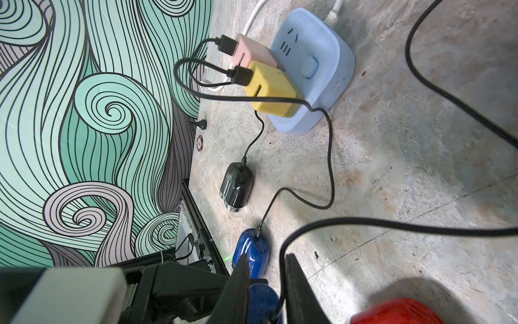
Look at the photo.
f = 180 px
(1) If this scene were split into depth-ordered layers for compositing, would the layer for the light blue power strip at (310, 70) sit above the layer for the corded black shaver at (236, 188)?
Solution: yes
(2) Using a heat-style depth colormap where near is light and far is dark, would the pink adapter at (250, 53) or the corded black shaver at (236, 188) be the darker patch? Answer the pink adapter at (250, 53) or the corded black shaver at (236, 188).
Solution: the corded black shaver
